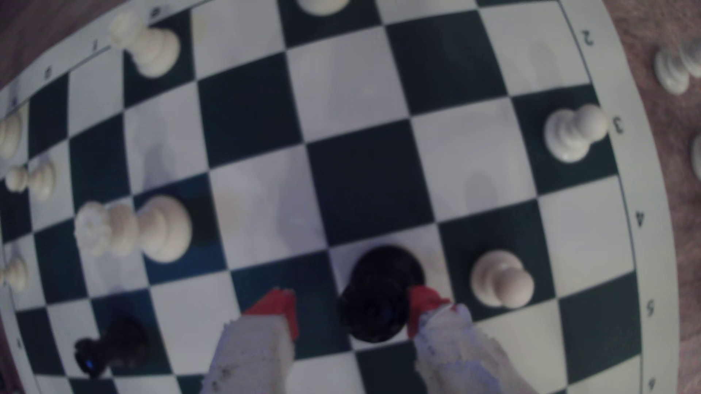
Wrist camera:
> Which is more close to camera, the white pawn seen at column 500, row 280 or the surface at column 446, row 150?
The white pawn seen at column 500, row 280.
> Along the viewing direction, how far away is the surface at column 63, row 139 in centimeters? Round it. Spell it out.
Sixteen centimetres.
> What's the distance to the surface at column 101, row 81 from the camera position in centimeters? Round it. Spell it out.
Sixteen centimetres.
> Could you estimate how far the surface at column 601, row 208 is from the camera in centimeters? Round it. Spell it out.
Fourteen centimetres.
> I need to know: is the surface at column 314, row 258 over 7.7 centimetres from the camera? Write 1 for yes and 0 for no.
1
